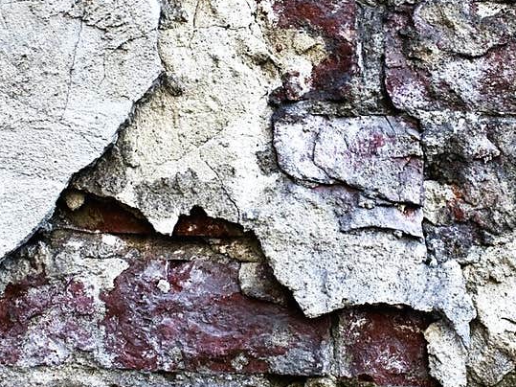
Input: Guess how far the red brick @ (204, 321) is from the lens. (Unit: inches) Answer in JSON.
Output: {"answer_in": 35.3}
